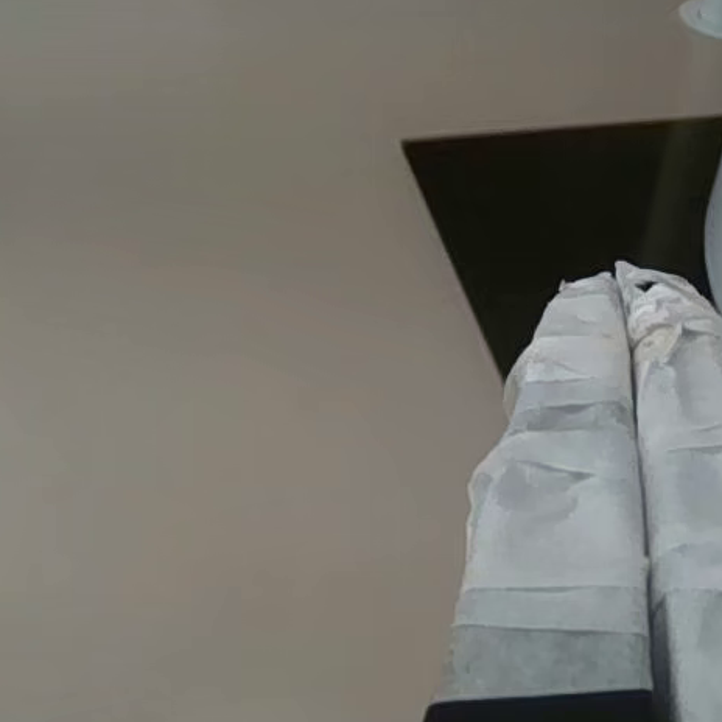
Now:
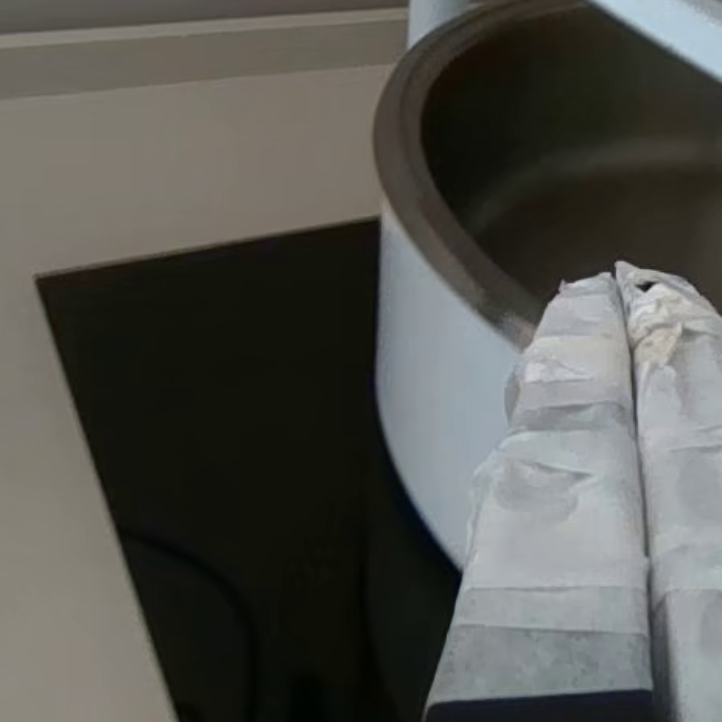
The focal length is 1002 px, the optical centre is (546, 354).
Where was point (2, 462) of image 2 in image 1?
[396, 286]
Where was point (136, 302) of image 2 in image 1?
[487, 170]
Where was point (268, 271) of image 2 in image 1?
[595, 155]
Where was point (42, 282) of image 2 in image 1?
[409, 146]
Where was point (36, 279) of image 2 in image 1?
[403, 143]
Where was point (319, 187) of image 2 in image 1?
[634, 86]
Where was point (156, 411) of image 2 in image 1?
[513, 261]
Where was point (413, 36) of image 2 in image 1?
out of view
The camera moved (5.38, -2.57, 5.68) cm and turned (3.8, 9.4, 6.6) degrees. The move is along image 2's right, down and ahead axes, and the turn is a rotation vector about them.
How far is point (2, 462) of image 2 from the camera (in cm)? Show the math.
In image 1: (396, 286)
Lens distortion: small
Corrected for the turn = (396, 286) rotated by (-3.8, -9.4, -6.6) degrees = (220, 379)
Parallax in x = 220 − 2 = 218 px
Pixels from centre = 220 − 546 = -326 px
Depth = (focal length × move right − pixels from centre × move ahead) / parallax = (1002 × 5.38 − (-326) × 5.68) / 218 = (5390.76 − (-1851.68)) / 218 = 7242.44 / 218 = 33.2 cm
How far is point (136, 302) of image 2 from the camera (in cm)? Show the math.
In image 1: (487, 170)
Lens distortion: small
Corrected for the turn = (487, 170) rotated by (-3.8, -9.4, -6.6) degrees = (303, 252)
Parallax in x = 303 − 136 = 167 px
Pixels from centre = 303 − 546 = -243 px
Depth = (focal length × move right − pixels from centre × move ahead) / parallax = (1002 × 5.38 − (-243) × 5.68) / 167 = (5390.76 − (-1380.24)) / 167 = 6771 / 167 = 40.5 cm
